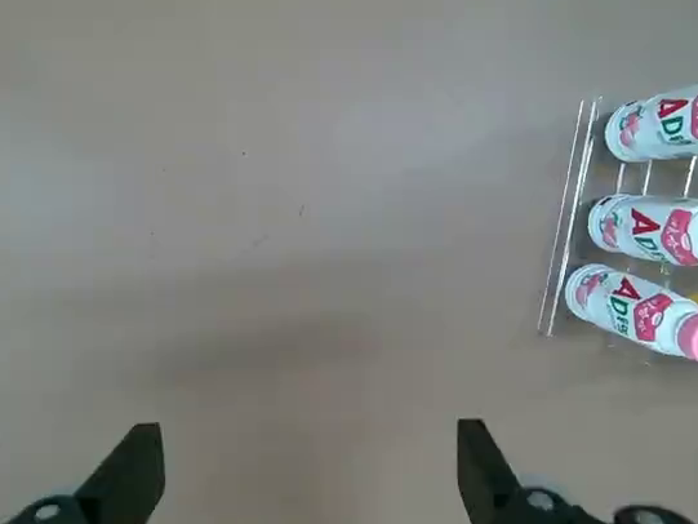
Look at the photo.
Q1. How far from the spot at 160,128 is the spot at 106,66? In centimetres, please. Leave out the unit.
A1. 10

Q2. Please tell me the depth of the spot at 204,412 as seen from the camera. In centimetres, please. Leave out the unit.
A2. 66

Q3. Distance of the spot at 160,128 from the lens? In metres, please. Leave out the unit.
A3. 0.60

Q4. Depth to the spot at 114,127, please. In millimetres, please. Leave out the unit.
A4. 606

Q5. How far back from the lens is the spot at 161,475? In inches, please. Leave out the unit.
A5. 6

